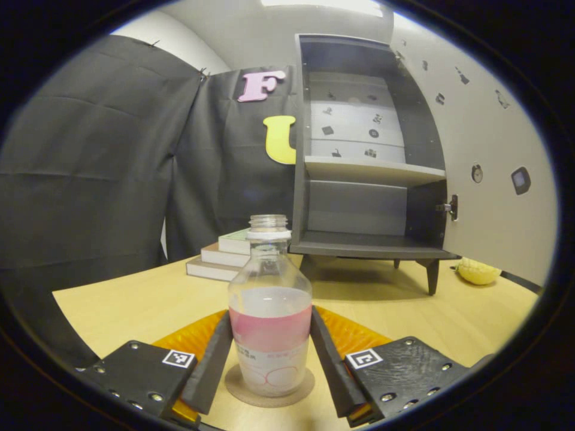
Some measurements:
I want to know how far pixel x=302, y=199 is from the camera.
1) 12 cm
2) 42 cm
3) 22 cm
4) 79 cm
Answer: 2
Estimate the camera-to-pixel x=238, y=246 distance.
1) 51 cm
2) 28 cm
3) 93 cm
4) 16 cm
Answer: 1
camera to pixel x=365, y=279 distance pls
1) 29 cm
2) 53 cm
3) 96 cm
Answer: 2
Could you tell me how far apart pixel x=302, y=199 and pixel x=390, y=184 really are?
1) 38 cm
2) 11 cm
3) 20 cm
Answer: 1
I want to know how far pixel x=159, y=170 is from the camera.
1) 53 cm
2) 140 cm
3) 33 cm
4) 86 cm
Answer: 4
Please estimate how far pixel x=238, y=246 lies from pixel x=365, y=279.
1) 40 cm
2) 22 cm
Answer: 1
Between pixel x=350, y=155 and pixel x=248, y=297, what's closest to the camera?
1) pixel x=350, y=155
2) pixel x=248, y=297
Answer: 2
